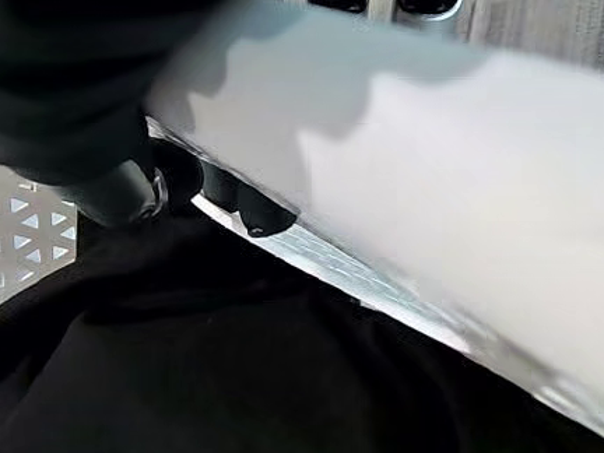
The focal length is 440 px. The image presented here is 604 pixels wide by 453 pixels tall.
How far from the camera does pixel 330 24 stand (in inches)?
2.35

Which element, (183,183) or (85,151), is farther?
(183,183)

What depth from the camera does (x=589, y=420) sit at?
65mm

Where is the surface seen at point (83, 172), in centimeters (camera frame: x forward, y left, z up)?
(7.0, 3.5, 0.9)

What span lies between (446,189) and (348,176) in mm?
14

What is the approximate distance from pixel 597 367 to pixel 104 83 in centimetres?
7.1

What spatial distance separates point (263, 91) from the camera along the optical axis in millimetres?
63

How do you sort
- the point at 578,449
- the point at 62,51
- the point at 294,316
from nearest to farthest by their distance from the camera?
the point at 62,51 → the point at 578,449 → the point at 294,316

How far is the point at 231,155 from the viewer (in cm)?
7.3

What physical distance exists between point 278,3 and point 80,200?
48mm

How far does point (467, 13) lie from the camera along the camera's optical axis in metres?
0.782

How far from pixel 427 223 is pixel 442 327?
30 mm

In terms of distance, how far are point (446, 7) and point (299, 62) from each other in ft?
0.206

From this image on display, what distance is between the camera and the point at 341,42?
2.34 inches

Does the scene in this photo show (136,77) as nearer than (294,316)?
Yes

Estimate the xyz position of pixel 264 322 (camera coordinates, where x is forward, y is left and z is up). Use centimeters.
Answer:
(12.8, 1.1, -2.8)

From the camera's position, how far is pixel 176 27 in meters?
0.059

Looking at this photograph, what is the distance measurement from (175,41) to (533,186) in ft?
0.168

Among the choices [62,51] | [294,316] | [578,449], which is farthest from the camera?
[294,316]

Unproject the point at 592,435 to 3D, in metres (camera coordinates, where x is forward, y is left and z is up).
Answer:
(0.078, -0.049, -0.035)

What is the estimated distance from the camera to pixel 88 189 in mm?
74

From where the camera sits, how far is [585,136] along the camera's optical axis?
0.049 metres

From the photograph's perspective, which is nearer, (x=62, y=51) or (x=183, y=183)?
(x=62, y=51)
